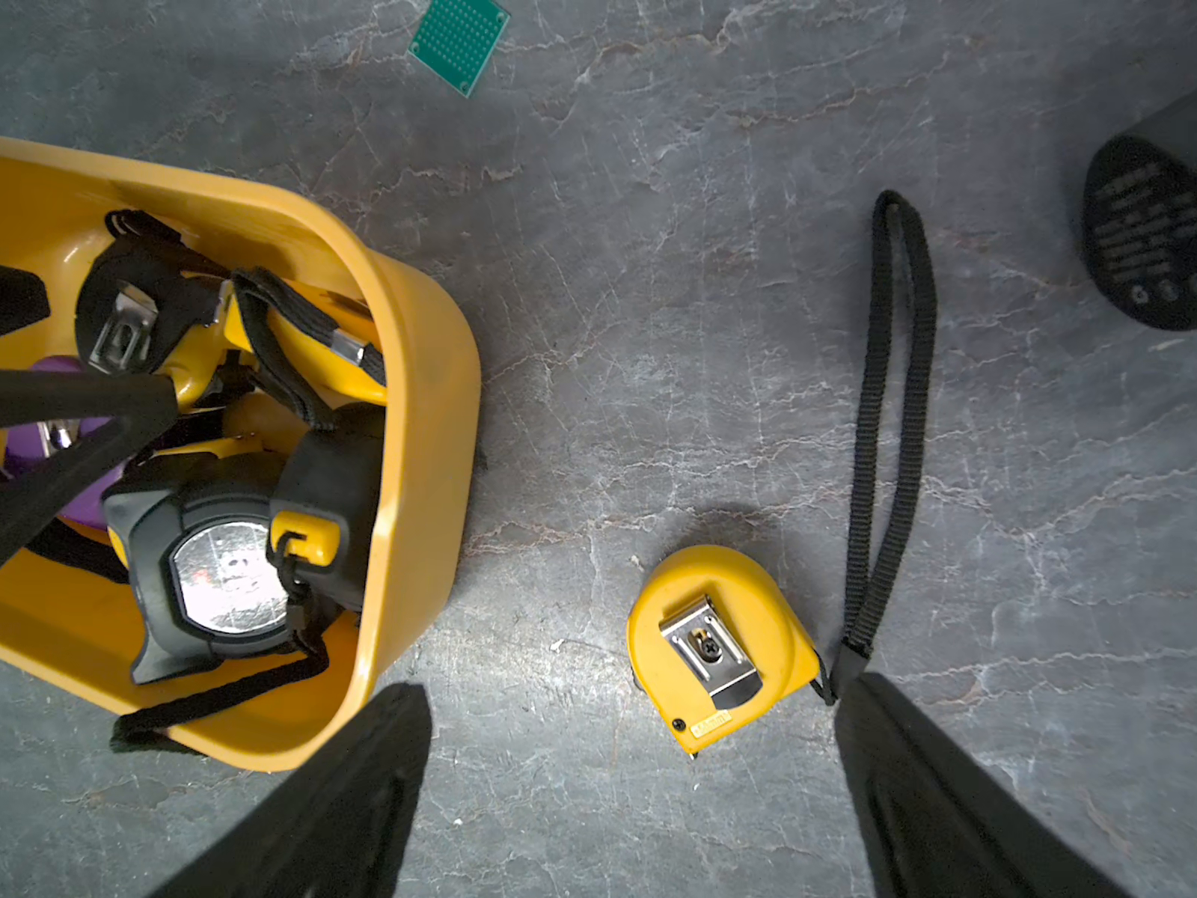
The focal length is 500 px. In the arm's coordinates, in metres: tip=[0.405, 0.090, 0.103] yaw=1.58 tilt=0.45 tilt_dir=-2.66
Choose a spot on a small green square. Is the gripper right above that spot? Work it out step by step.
Small green square: pixel (446, 32)
Spot straight below the gripper: (681, 587)
Error right in the image ≈ -0.091 m
Error up in the image ≈ 0.183 m
Image right, in the arm's axes = (cos(yaw), sin(yaw)) = (cos(1.58), sin(1.58)) = (-0.009, 1.000)
Image up, in the arm's axes = (-sin(yaw), cos(yaw)) = (-1.000, -0.009)
Move = error right × image right + error up × image up = -0.091 × (-0.009, 1.000) + 0.183 × (-1.000, -0.009) = (-0.182, -0.093) m
Goal = tip + move = (0.405, 0.090) + (-0.182, -0.093) = (0.223, -0.003) m
Distance to move = √((-0.182)² + (-0.093)²) = 0.204 m
Lined up (within 0.02 m)? 0.204 ≥ 0.02, so no
